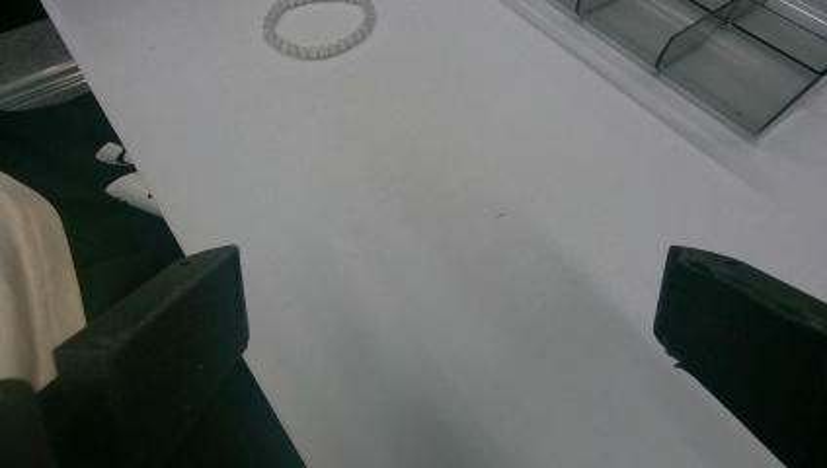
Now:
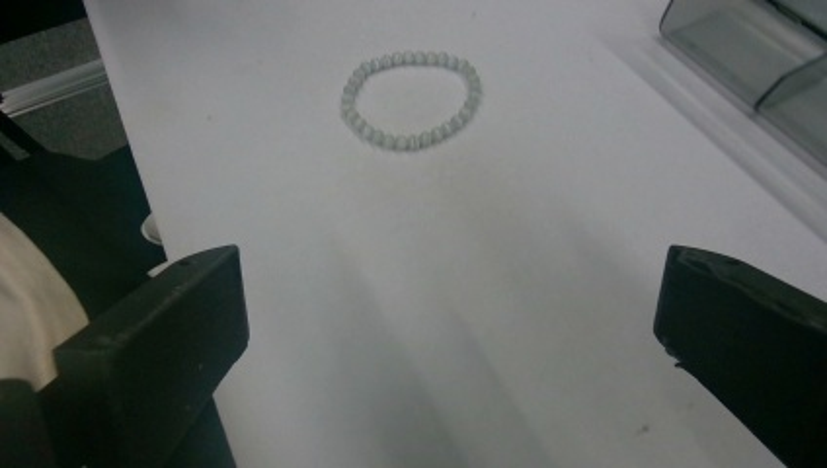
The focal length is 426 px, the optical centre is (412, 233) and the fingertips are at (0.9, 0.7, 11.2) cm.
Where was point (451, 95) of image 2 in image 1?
[352, 19]
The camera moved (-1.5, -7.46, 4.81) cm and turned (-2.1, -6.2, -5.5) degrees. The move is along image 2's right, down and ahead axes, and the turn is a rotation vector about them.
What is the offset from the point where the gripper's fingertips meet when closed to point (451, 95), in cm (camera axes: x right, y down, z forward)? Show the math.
In image 1: (352, 19)
Lens distortion: small
Corrected for the turn = (352, 19) rotated by (2.1, 6.2, 5.5) degrees = (419, -2)
Shift in y = -2 - 95 = -97 px
Pixels from centre = -2 - 233 = -235 px
Depth = (focal length × move down - pixels from centre × move ahead) / shift = (426 × (-7.46) - (-235) × 4.81) / (-97) = (-3177.96 - (-1130.35)) / (-97) = -2047.61 / (-97) = 21.1 cm
Right of the camera = (x - centre x) × depth / focal length = (451 - 412) × 21.1 / 426 = 1.9 cm
Down from the camera = (y - centre y) × depth / focal length = (95 - 233) × 21.1 / 426 = -6.8 cm
From the fingertips = (right, down, depth) - fingertips = (1.9, -6.8, 21.1) - (0.9, 0.7, 11.2) = (1.0, -7.5, 9.9) cm
Is that point where the fingertips would close? no
